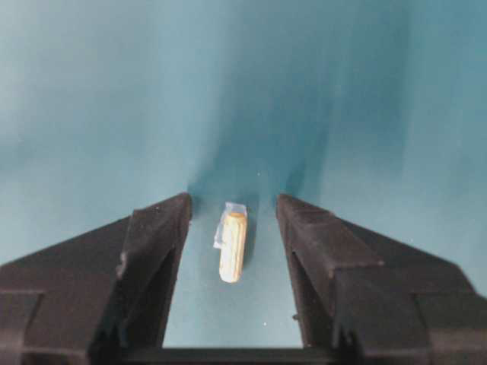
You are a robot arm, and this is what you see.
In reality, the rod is 0.5 inches wide.
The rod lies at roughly 7.1 inches from the camera.
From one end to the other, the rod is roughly 1.2 inches.
